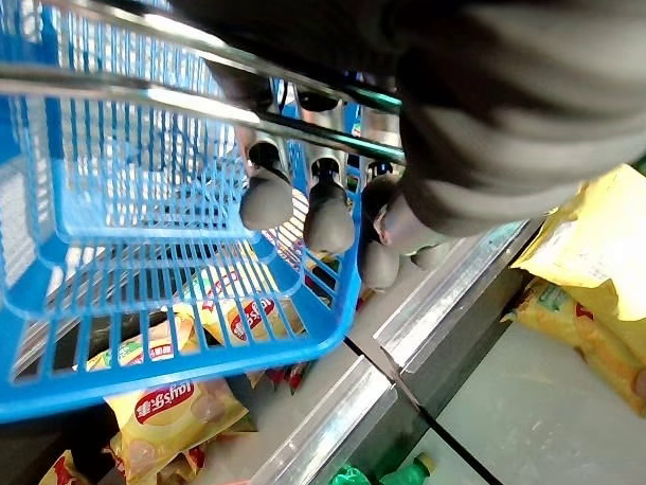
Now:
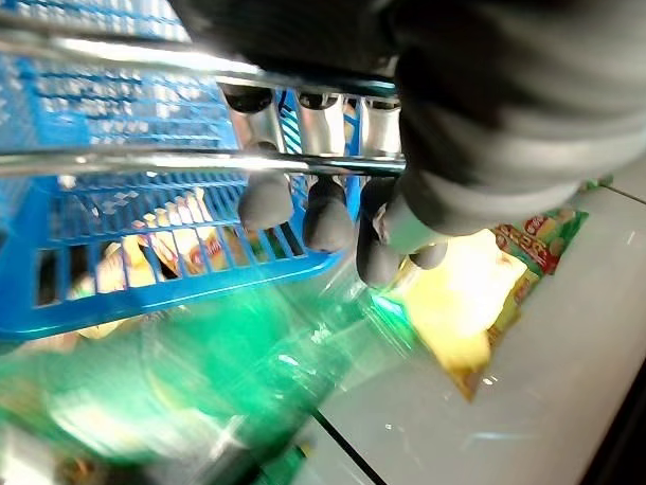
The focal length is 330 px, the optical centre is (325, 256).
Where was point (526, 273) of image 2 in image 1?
out of view
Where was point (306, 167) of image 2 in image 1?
moved
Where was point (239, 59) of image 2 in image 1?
moved
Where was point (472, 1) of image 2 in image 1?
on the gripper
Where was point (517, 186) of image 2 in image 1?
on the gripper
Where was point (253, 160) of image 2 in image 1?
moved
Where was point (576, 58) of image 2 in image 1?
on the gripper
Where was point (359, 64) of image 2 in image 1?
on the gripper
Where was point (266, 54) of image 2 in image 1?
on the gripper
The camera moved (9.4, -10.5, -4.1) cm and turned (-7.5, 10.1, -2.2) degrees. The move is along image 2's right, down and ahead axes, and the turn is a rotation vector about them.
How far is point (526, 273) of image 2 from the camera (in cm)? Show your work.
Match in image 1: out of view, so can't triangulate
Estimated depth ~ 64.4 cm
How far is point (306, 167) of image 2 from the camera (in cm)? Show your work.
Match in image 1: it moved, so can't triangulate
Estimated depth ~ 11.2 cm
